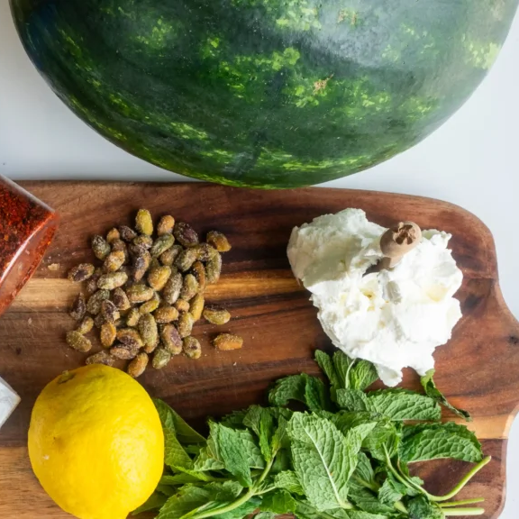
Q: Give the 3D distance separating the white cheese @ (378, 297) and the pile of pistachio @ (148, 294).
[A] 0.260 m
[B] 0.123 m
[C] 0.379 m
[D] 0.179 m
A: [B]
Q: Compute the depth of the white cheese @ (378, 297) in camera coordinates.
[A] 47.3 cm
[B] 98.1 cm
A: [A]
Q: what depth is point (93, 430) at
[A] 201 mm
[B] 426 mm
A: [B]
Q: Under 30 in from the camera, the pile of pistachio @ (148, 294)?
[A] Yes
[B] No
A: [A]
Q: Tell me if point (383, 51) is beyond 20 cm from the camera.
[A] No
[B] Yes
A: [B]
